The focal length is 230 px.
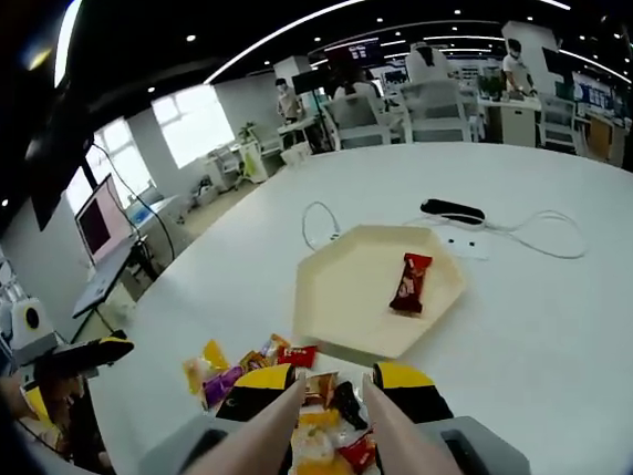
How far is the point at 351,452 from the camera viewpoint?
12.9 centimetres

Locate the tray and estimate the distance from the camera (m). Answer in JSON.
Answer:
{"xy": [353, 303], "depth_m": 0.273}

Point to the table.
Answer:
(552, 348)

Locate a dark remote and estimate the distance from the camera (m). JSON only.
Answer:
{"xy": [453, 212], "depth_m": 0.342}

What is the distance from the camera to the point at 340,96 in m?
1.607

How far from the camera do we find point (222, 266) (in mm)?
468

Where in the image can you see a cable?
[517, 230]

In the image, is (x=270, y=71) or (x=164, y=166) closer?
(x=164, y=166)

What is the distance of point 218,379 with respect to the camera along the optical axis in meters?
0.221

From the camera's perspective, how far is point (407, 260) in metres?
0.287

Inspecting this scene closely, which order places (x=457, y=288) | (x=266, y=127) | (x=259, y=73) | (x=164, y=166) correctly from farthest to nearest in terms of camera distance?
(x=259, y=73) > (x=164, y=166) > (x=266, y=127) > (x=457, y=288)

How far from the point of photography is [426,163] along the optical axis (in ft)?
1.882

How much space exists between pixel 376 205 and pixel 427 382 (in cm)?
41.4

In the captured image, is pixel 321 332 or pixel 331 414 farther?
pixel 321 332

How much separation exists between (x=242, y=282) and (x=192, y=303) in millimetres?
122

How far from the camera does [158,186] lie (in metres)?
3.862

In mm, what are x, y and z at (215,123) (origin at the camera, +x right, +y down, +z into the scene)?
(-2402, -2699, 4662)

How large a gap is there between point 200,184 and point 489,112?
5.228m

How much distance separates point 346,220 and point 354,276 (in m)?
0.161

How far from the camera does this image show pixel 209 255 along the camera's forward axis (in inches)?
21.17

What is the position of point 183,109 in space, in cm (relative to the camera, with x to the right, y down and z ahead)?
(-298.5, -288.3, 399.0)
